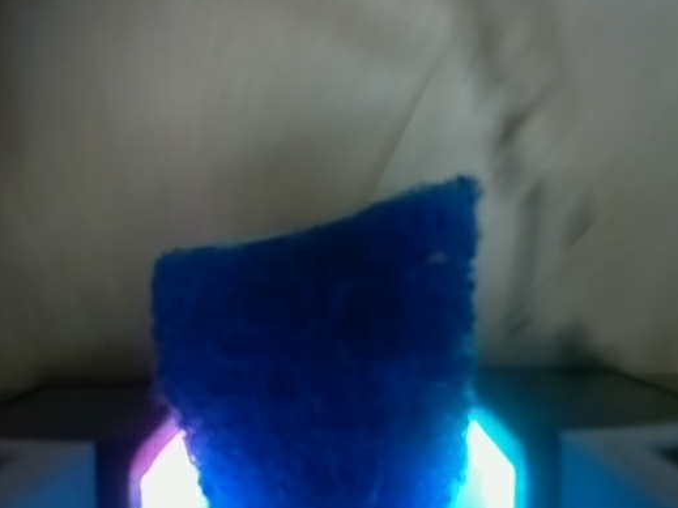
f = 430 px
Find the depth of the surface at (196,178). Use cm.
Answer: 6.3cm.
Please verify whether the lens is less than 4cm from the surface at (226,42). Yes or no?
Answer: No.
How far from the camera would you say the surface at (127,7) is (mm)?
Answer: 58mm.
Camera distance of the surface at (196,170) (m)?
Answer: 0.063m.
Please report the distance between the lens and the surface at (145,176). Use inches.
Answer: 2.5in.
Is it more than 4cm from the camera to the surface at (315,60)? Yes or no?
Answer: Yes.
